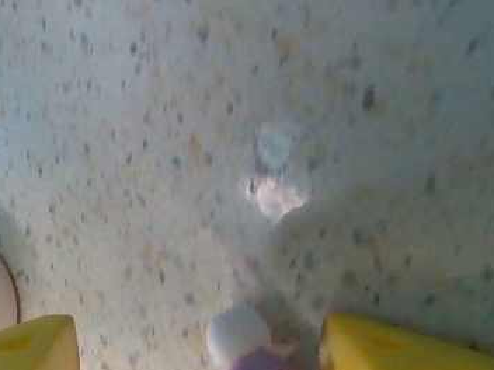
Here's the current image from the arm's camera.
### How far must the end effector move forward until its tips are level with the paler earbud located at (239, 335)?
About 0.5 cm.

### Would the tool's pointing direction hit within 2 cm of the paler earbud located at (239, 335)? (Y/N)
Y.

